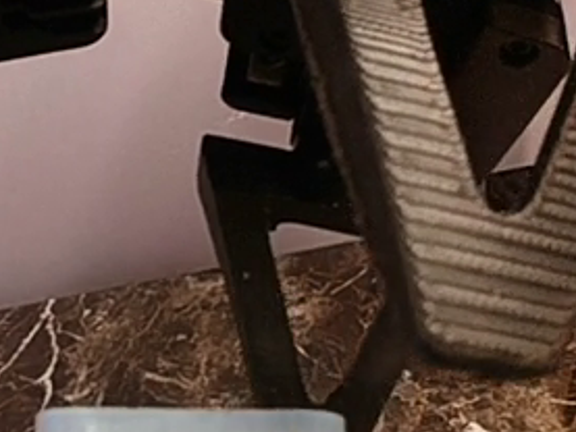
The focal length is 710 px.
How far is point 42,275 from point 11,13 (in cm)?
58.9

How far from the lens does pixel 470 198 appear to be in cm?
6.6

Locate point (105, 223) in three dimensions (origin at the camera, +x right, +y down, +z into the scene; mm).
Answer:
(-171, 6, 655)

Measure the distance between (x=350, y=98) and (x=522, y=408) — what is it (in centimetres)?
34.7

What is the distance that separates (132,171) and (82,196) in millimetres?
55

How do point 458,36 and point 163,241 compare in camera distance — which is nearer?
point 458,36

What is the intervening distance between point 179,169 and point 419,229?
1.922 ft

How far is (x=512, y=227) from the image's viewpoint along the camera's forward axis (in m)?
0.066

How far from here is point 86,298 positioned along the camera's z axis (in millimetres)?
590

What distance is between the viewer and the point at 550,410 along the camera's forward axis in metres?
0.364

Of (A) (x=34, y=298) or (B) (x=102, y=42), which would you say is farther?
(A) (x=34, y=298)

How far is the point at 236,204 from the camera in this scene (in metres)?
0.155

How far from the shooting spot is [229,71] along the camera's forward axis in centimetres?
17.3

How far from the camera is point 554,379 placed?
1.271 ft

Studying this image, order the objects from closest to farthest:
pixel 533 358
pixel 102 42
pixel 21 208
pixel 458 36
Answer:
pixel 533 358 < pixel 458 36 < pixel 102 42 < pixel 21 208

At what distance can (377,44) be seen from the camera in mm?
69

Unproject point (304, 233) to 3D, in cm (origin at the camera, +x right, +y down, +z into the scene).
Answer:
(1.4, 1.5, 61.9)

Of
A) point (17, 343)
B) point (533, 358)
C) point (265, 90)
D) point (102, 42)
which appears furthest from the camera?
point (102, 42)

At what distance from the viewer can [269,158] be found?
16.3 centimetres

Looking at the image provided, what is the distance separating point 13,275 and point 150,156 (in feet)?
0.631

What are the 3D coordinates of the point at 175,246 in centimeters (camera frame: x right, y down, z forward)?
(-10.6, 2.8, 66.8)

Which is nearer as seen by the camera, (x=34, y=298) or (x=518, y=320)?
(x=518, y=320)
